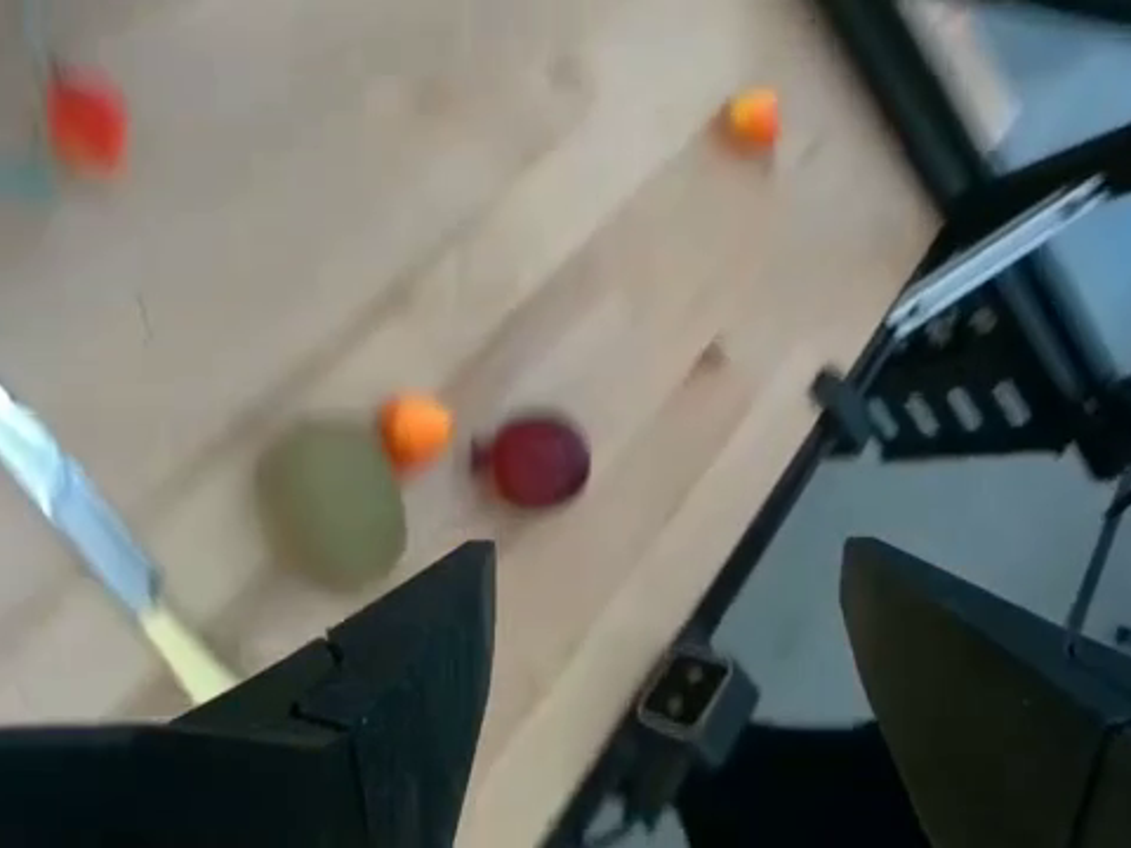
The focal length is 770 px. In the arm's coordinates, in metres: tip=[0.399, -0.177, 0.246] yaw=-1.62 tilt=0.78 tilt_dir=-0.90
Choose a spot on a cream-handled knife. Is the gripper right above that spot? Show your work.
Cream-handled knife: at (74, 505)
Going straight down, the gripper lands at: (261, 543)
Gap right in the image ≈ -0.064 m
Gap up in the image ≈ 0.014 m
Image right, in the arm's axes = (cos(yaw), sin(yaw)) = (cos(-1.62), sin(-1.62)) = (-0.049, -0.999)
Image up, in the arm's axes = (-sin(yaw), cos(yaw)) = (0.999, -0.049)
Move = gap right × image right + gap up × image up = -0.064 × (-0.049, -0.999) + 0.014 × (0.999, -0.049) = (0.017, 0.063) m
New position = tip + move = (0.399, -0.177) + (0.017, 0.063) = (0.416, -0.114) m
Distance to move = √(0.017² + 0.063²) = 0.065 m
Lined up (within 0.02 m)? 0.065 ≥ 0.02, so no
